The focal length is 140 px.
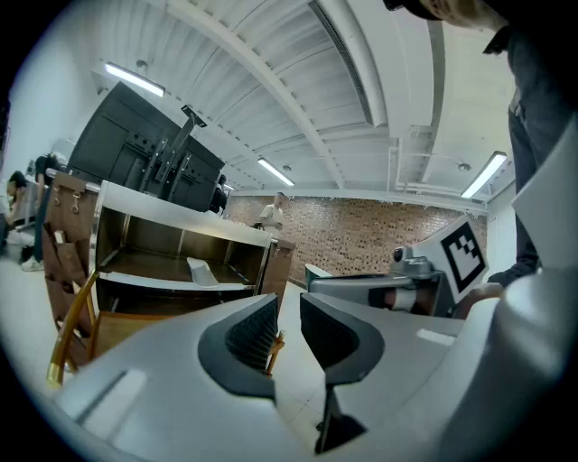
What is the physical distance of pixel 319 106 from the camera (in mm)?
1428

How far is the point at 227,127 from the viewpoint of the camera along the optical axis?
219.4cm

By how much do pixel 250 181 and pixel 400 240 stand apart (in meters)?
4.850

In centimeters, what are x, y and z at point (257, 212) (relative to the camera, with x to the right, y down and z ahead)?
(-113.7, -64.9, 484.1)

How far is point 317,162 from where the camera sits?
2.805m

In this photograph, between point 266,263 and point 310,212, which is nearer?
point 266,263

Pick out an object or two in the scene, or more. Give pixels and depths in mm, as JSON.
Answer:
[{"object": "slipper", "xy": [200, 270], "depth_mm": 573}]

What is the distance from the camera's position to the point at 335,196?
3356 millimetres

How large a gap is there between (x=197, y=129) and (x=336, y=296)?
3.732 m

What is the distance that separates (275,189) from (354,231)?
2.907 meters

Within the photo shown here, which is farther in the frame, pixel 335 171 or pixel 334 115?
pixel 335 171

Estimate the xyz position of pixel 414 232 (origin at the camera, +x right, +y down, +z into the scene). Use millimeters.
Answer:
(2541, 41, 2207)

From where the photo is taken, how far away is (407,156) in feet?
5.310

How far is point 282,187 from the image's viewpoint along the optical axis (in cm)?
447.9

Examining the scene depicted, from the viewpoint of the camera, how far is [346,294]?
11.3 centimetres

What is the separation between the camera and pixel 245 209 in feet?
17.369

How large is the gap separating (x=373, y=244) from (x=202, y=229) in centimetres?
305.0
